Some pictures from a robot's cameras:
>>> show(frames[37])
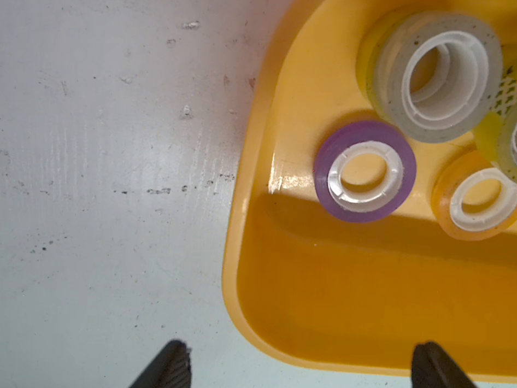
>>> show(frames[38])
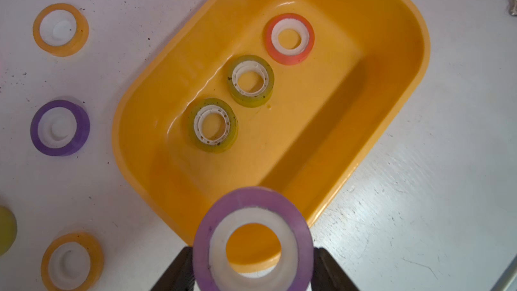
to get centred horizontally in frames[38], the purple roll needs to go right.
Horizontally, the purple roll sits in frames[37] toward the right.
